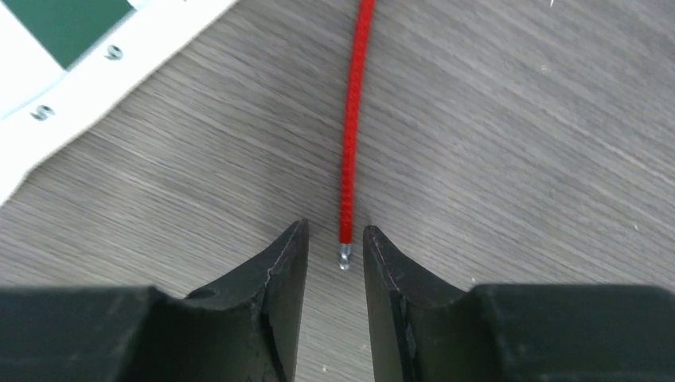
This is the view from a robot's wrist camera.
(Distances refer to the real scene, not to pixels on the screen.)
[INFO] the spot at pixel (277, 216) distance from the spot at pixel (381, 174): 5 cm
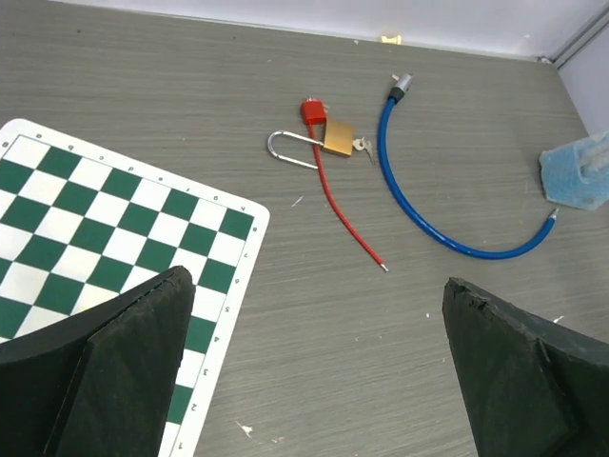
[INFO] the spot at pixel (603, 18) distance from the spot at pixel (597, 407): 107 cm
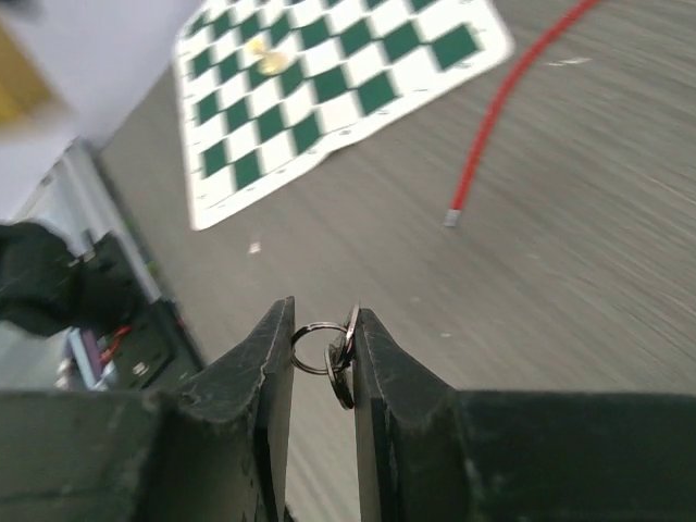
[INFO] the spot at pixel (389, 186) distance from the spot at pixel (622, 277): 18 cm
